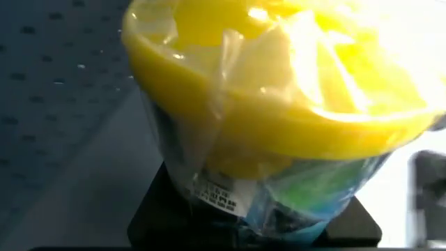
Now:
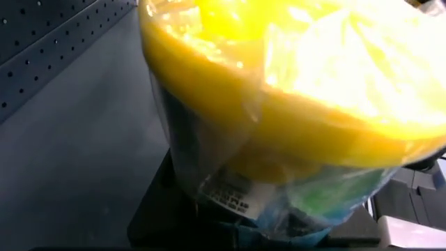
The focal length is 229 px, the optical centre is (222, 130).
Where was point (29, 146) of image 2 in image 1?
[135, 148]
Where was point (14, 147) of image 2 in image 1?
[124, 148]
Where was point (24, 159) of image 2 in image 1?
[133, 160]
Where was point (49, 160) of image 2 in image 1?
[153, 164]
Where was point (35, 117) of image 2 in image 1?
[136, 122]
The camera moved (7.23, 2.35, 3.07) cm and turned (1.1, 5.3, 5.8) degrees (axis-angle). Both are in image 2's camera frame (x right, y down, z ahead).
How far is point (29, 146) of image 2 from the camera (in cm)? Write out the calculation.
Match in image 1: (135, 148)
Lens distortion: small
With the camera's turn undone = (135, 148) rotated by (-1.1, -5.3, -5.8) degrees = (112, 163)
Disparity in x = 112 − 29 = 83 px
Pixels from centre = 112 − 222 = -110 px
Depth = (focal length × move right − pixels from centre × move ahead) ÷ disparity = (229 × 7.23 − (-110) × 3.07) ÷ 83 = (1655.67 − (-337.7)) ÷ 83 = 1993.37 ÷ 83 = 24.0 cm
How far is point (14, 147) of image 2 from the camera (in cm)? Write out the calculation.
Match in image 1: (124, 148)
Lens distortion: small
With the camera's turn undone = (124, 148) rotated by (-1.1, -5.3, -5.8) degrees = (100, 165)
Disparity in x = 100 − 14 = 86 px
Pixels from centre = 100 − 222 = -122 px
Depth = (focal length × move right − pixels from centre × move ahead) ÷ disparity = (229 × 7.23 − (-122) × 3.07) ÷ 86 = (1655.67 − (-374.54)) ÷ 86 = 2030.21 ÷ 86 = 23.6 cm
